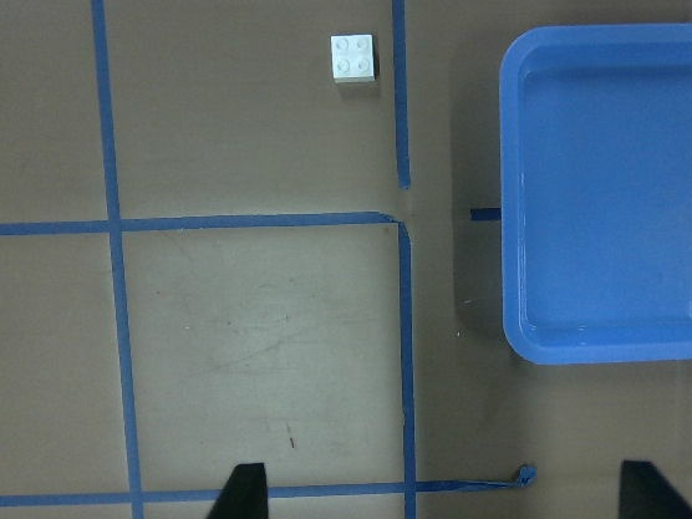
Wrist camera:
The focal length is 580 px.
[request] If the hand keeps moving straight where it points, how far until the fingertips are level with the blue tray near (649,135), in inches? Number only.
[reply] 13.4
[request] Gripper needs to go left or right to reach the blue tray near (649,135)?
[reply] right
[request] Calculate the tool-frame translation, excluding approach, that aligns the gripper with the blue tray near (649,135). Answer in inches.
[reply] 7.5 right / 4.9 up
